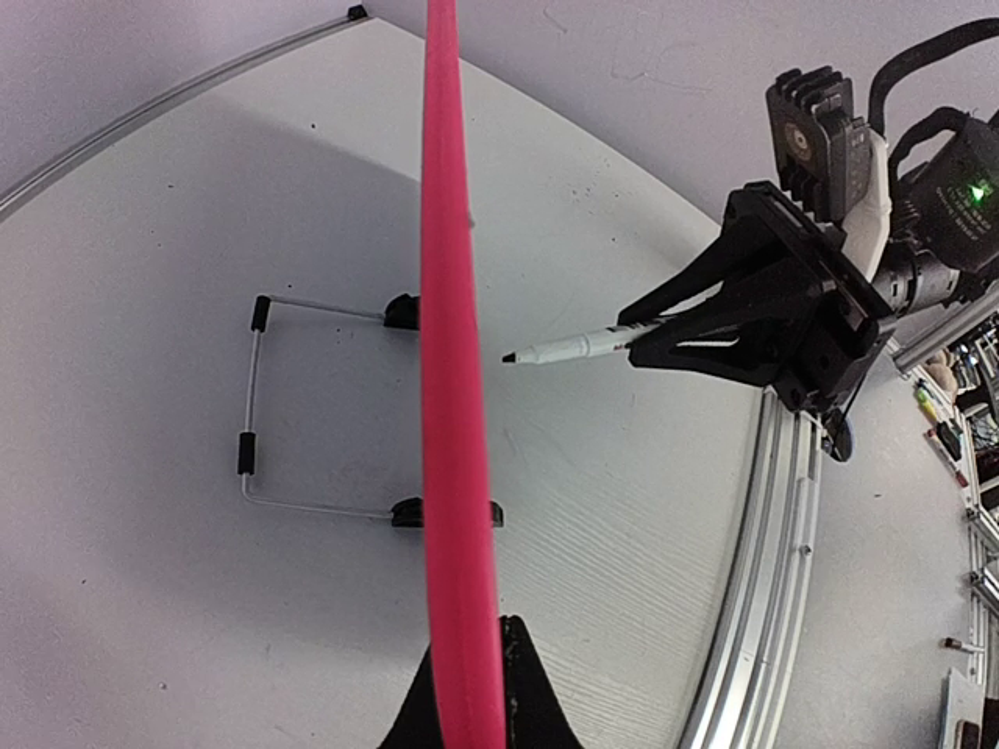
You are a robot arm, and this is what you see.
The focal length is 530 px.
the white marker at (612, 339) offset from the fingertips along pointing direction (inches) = 4.9
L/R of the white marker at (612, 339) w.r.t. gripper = right
